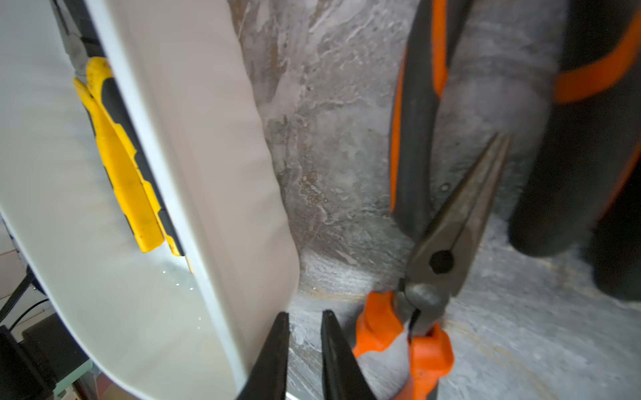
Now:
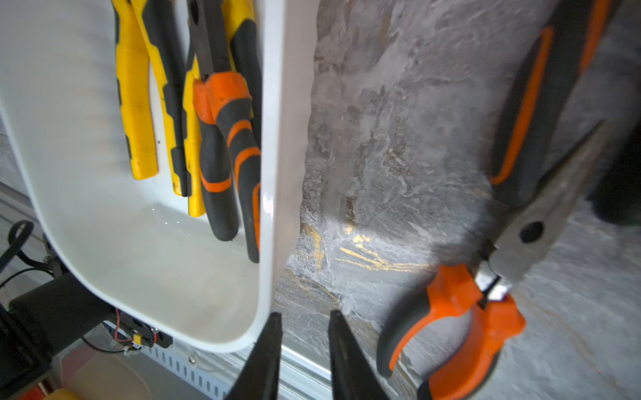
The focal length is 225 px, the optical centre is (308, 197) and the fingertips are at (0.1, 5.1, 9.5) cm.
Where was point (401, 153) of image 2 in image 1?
[314, 180]
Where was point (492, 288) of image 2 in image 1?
[413, 322]
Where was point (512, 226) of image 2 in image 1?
[420, 255]
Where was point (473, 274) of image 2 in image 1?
[393, 306]
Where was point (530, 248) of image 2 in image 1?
[444, 279]
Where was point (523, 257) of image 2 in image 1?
[439, 289]
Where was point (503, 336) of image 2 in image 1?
[432, 377]
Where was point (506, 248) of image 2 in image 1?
[419, 279]
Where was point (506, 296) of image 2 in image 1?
[432, 330]
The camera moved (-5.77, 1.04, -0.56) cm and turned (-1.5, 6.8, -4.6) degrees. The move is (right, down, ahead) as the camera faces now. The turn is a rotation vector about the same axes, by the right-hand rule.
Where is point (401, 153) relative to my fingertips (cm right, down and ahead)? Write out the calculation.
In image 1: (314, 180)
Lens distortion: small
With the camera's turn undone = (314, 180) rotated by (1.5, -6.8, 4.6) degrees = (289, 173)
Shift in x = 289 - 401 = -112 px
Pixels from centre = 289 - 308 = -19 px
Depth = (focal length * move right - pixels from centre * move ahead) / shift = (225 * (-5.77) - (-19) * (-0.56)) / (-112) = (-1298.25 - 10.64) / (-112) = -1308.89 / (-112) = 11.7 cm
Right of the camera = (x - centre x) * depth / focal length = (401 - 308) * 11.7 / 225 = 4.8 cm
Down from the camera = (y - centre y) * depth / focal length = (153 - 197) * 11.7 / 225 = -2.3 cm
From the fingertips = (right, down, depth) - fingertips = (4.8, -2.3, 11.7) - (0.1, 5.1, 9.5) = (4.7, -7.4, 2.2) cm
Between the fingers? no
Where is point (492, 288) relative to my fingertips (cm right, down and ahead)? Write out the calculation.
In image 1: (413, 322)
Lens distortion: small
With the camera's turn undone = (413, 322) rotated by (1.5, -6.8, 4.6) degrees = (372, 316)
Shift in x = 372 - 492 = -120 px
Pixels from centre = 372 - 308 = 64 px
Depth = (focal length * move right - pixels from centre * move ahead) / shift = (225 * (-5.77) - 64 * (-0.56)) / (-120) = (-1298.25 - (-35.84)) / (-120) = -1262.41 / (-120) = 10.5 cm
Right of the camera: about 8.7 cm
Down from the camera: about 4.0 cm
From the fingertips = (right, down, depth) - fingertips = (8.7, 4.0, 10.5) - (0.1, 5.1, 9.5) = (8.6, -1.1, 1.0) cm
Between the fingers? no
